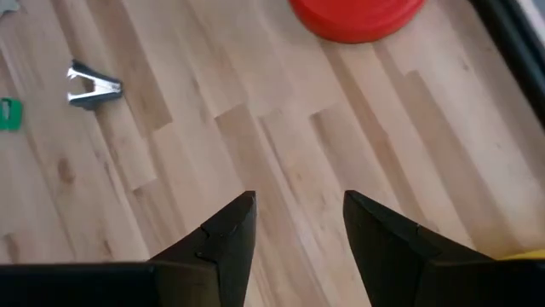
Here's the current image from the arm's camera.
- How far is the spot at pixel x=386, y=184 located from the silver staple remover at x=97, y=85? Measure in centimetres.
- That's roughly 32.6 cm.
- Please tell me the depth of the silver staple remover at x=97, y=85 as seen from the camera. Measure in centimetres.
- Maybe 30.5 cm.
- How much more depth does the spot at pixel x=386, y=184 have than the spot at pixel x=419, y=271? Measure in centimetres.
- The gap is 20.7 cm.
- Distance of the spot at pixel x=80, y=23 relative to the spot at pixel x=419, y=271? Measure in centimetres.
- Looks like 42.6 cm.
